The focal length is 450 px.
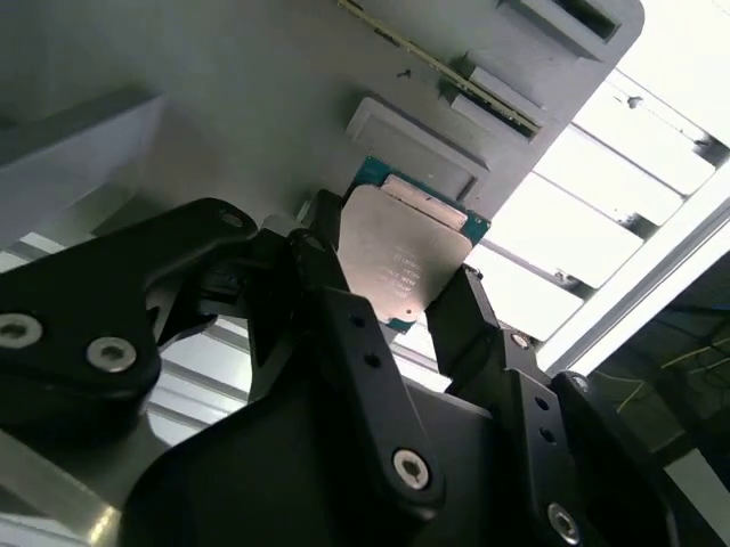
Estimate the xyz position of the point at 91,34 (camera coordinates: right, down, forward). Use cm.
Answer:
(-10.2, -8.8, 16.7)

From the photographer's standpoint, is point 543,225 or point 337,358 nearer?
point 337,358

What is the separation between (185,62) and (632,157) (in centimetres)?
18.7

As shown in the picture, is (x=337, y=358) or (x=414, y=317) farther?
(x=414, y=317)

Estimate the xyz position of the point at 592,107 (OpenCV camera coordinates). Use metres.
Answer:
(0.093, -0.066, 0.181)

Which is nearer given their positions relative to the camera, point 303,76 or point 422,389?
point 422,389

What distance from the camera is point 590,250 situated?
213 mm

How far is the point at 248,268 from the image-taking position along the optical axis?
4.12 inches

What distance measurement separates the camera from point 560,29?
5.48 inches

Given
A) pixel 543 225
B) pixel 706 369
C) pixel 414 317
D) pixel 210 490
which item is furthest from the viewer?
pixel 706 369

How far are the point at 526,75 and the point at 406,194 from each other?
7.5 centimetres

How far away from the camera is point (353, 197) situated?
138 millimetres

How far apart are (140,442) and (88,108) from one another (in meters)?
0.130

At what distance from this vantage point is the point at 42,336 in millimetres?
60

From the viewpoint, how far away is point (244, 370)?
263 mm

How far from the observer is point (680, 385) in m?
1.255

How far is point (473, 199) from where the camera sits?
0.183 m

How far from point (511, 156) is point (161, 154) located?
0.146m

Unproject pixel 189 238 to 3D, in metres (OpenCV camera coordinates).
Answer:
(-0.036, -0.007, 0.094)

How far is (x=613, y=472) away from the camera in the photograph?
95 mm

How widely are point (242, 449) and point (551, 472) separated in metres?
0.052

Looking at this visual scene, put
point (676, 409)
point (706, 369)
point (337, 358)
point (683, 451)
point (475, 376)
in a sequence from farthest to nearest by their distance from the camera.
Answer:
point (683, 451), point (706, 369), point (676, 409), point (475, 376), point (337, 358)

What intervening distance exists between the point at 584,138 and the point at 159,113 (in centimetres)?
17.5
